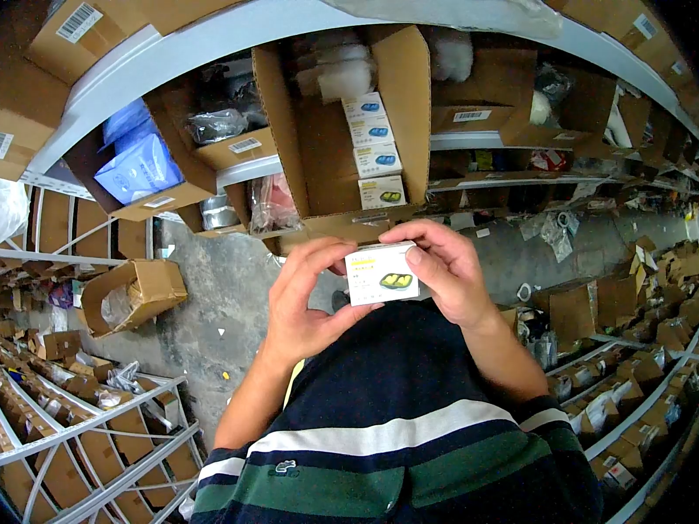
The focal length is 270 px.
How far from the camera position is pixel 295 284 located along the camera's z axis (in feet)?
0.72

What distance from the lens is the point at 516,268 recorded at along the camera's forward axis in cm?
136.7

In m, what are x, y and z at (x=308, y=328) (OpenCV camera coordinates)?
(-0.037, 0.060, 0.236)

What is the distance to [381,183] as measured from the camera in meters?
0.36

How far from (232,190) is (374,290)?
16.55 inches

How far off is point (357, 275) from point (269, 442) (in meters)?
0.21

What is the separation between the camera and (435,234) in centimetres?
23.1

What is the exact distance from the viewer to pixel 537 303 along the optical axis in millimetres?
1240

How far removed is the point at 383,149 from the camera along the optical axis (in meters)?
0.37

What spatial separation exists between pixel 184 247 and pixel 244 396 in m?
1.46

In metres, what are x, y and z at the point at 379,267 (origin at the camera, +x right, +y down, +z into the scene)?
(0.026, 0.005, 0.231)

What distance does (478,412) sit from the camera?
0.680 ft

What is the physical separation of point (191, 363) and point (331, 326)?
165.7 centimetres

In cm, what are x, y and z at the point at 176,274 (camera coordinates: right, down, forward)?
(-97.9, 7.6, 130.3)

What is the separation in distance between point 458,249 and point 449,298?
4.6 cm

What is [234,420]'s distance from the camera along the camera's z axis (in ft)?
0.95

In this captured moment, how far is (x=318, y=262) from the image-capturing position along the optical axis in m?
0.22
